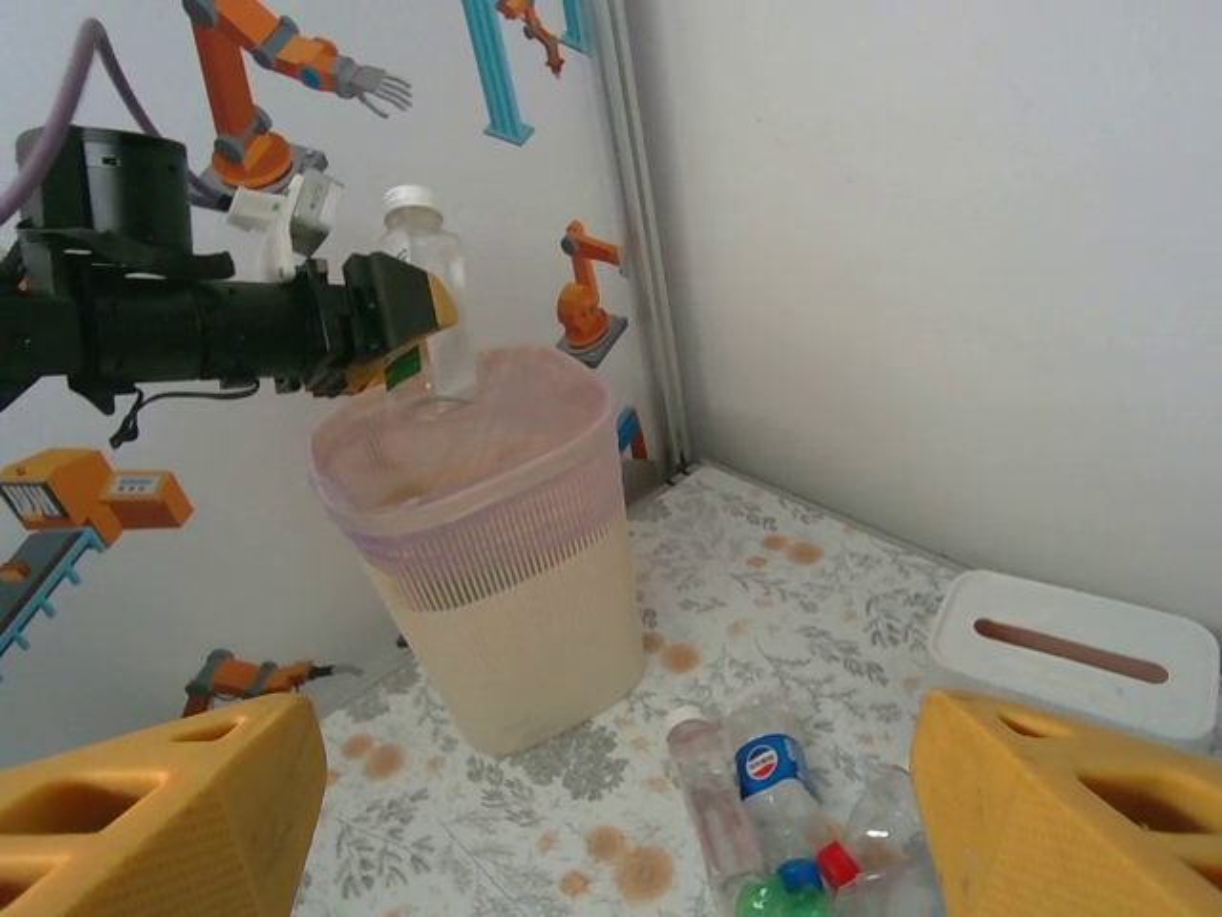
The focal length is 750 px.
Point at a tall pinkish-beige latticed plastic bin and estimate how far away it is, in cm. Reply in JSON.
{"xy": [520, 633], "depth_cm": 62.5}
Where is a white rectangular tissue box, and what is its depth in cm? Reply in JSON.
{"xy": [1079, 660], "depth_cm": 58.0}
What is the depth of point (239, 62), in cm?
63.2
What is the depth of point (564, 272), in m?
0.903
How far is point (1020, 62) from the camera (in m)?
0.575
